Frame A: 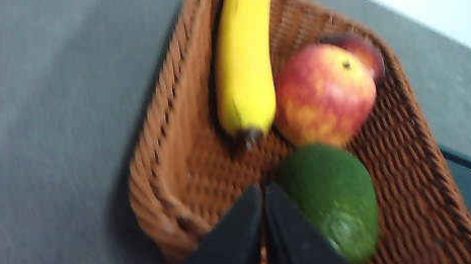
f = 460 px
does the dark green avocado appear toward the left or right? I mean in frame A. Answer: right
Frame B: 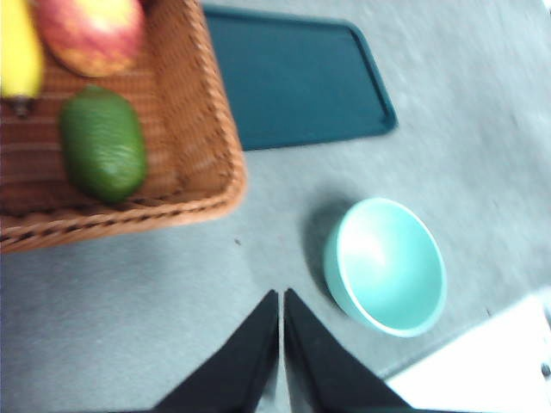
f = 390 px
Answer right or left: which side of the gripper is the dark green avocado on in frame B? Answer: left
